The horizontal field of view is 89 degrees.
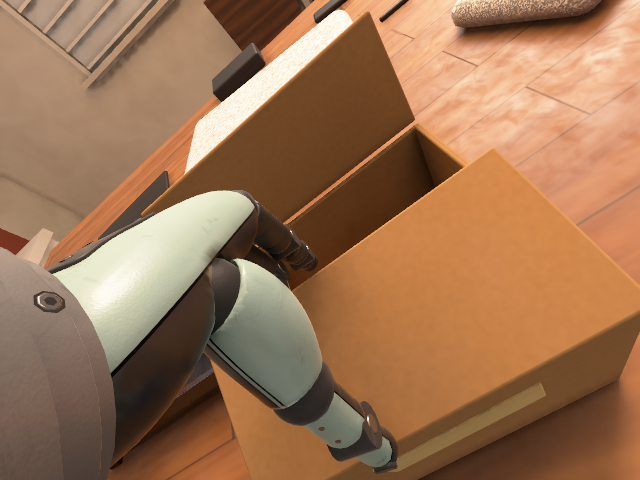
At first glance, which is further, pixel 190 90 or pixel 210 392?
pixel 190 90

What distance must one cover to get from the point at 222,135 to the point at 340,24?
0.375 m

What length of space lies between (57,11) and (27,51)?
43.5 centimetres

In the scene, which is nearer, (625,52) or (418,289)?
(418,289)

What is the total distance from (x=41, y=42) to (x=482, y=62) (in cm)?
345.5

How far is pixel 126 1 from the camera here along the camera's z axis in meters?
2.509

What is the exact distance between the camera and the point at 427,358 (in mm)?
164

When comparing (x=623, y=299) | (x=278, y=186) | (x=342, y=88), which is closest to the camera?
(x=623, y=299)

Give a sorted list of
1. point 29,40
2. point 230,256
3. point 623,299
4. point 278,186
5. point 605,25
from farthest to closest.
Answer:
point 29,40 → point 605,25 → point 278,186 → point 623,299 → point 230,256

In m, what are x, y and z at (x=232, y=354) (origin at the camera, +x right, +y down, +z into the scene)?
(-0.024, 0.031, 0.087)

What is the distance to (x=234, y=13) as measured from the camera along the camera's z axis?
156.0cm

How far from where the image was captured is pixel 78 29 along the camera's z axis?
253.3cm

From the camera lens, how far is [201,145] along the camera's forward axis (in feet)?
2.782

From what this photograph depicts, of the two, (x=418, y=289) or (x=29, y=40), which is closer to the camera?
(x=418, y=289)

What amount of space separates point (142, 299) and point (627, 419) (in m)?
0.332

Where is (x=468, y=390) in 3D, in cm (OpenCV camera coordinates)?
(7.1, 7.2, 15.3)

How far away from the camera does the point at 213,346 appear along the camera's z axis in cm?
8.6

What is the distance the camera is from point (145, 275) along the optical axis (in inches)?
2.65

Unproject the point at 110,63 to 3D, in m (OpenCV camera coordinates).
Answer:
(-1.764, -1.486, 2.717)

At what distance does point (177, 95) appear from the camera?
10.113ft

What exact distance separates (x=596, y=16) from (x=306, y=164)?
468 mm

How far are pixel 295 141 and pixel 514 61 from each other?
410 mm

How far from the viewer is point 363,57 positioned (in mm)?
226
